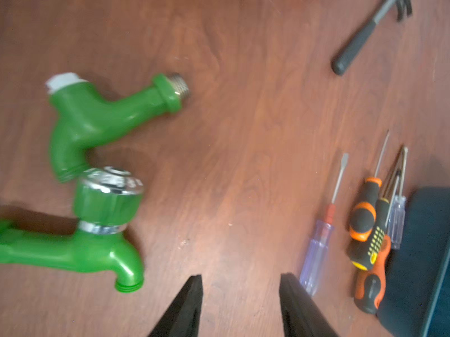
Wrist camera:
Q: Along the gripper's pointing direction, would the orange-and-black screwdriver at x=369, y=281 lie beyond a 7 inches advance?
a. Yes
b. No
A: b
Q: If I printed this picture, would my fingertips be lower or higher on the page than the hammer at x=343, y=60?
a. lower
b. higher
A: a
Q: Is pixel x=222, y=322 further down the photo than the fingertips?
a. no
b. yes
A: b
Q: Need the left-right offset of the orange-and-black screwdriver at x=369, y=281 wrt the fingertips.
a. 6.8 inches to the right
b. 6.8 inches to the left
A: a
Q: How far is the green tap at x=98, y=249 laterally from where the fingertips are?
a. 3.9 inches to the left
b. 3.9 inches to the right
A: a
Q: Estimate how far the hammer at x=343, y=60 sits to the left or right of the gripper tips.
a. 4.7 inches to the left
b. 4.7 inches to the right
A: b
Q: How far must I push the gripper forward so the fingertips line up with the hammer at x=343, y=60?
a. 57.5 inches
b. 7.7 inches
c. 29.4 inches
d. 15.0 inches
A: b
